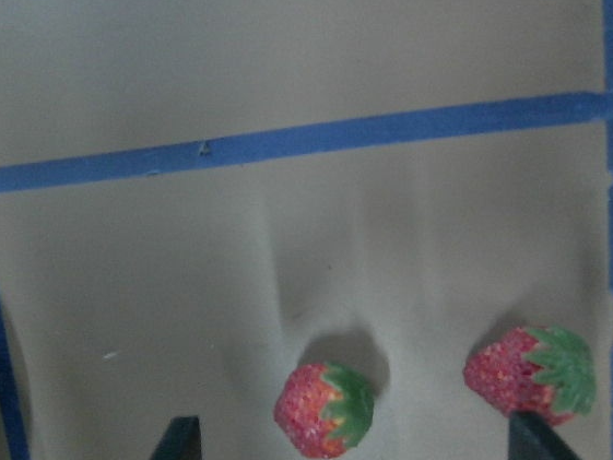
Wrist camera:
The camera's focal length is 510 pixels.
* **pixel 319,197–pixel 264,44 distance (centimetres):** 5.5
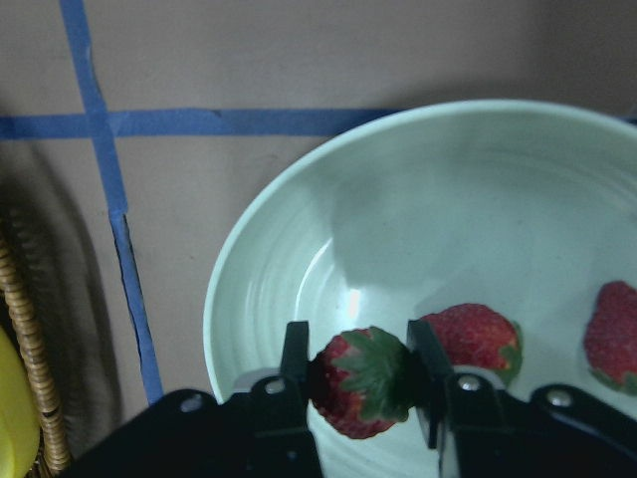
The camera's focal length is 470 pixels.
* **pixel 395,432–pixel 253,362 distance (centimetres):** 7.1
